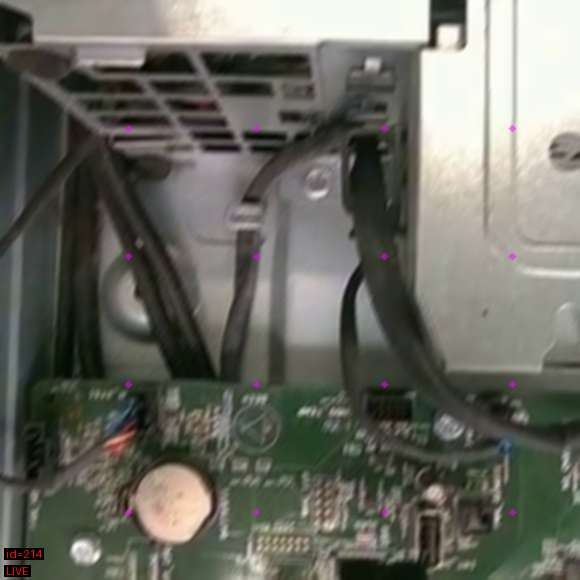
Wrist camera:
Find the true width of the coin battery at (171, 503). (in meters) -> Approx. 0.020 metres.
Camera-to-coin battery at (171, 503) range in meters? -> Approx. 0.200 metres.
